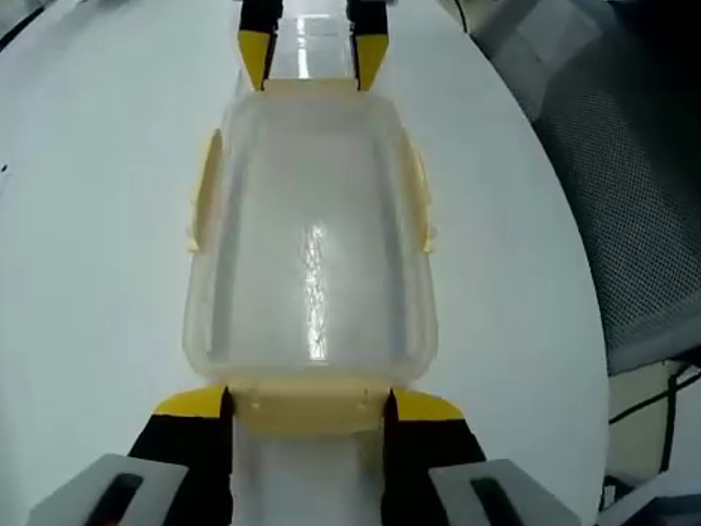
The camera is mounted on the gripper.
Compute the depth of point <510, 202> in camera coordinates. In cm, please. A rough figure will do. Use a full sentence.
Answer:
In camera coordinates, point <510, 202> has a depth of 23 cm.
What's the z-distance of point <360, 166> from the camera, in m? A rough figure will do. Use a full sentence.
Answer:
Point <360, 166> has a depth from the camera of 0.19 m.
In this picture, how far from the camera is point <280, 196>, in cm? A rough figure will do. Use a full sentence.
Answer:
Point <280, 196> appears at a camera distance of 19 cm.
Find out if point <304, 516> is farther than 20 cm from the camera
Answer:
no
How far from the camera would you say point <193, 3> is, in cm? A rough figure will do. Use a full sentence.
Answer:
The camera sees point <193, 3> at a depth of 32 cm.
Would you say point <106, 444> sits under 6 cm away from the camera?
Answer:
no
